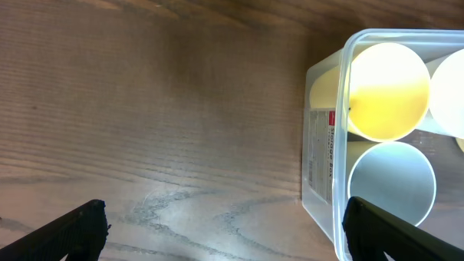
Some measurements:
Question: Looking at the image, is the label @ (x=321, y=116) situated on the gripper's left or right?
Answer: right

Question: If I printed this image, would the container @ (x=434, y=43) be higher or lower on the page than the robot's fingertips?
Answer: higher

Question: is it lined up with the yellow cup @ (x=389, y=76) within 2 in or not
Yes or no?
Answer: no

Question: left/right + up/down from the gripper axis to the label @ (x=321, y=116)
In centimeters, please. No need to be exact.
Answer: 9 cm to the right, then 2 cm down

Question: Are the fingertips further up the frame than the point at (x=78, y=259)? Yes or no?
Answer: yes

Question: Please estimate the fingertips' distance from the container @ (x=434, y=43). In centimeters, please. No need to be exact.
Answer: 22 cm

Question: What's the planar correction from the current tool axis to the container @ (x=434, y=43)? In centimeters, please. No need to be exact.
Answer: 17 cm to the right, then 4 cm up

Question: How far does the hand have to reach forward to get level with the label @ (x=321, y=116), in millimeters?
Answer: 138 mm

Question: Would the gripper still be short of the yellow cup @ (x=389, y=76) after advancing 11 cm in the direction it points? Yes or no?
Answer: yes

